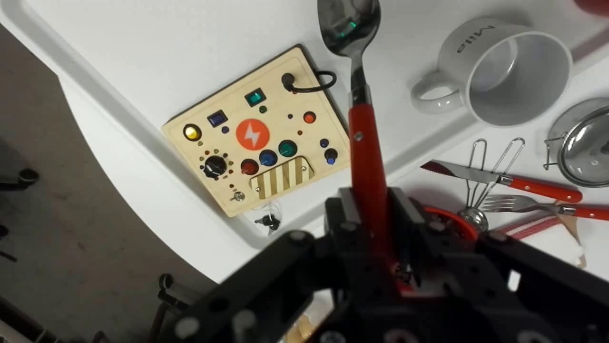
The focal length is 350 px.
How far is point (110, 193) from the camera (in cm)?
156.7
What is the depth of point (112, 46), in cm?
41.0
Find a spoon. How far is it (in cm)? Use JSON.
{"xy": [354, 38], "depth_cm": 22.9}
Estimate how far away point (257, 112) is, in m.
0.402
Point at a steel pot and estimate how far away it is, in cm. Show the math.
Position in the image: (578, 135)
Edge pixels: (576, 105), (576, 184)
Apparent size = 184 - 105 = 79 px
Physical size ≈ 8.8 cm
Distance from the camera = focal length · physical size / apparent size = 350 · 8.8 / 79 = 39.0 cm
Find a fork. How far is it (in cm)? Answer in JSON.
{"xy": [519, 204], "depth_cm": 44.9}
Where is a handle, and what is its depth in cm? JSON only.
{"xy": [553, 191], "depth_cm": 42.3}
